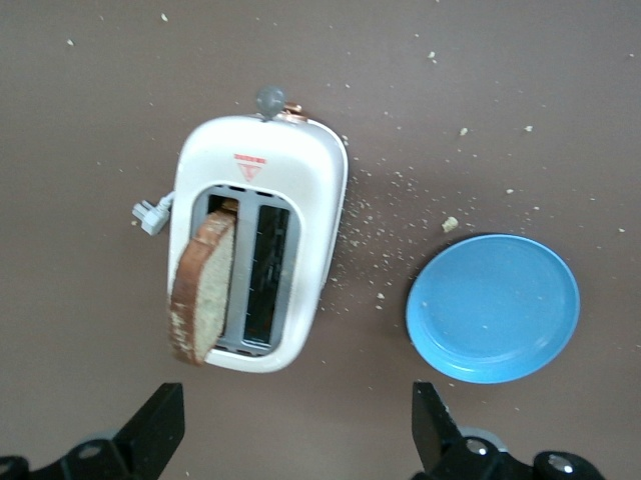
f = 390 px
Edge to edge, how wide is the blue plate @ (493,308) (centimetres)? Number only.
20.0
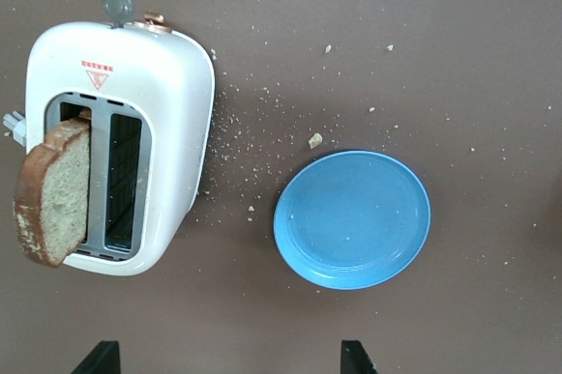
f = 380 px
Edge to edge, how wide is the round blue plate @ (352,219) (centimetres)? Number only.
19.9
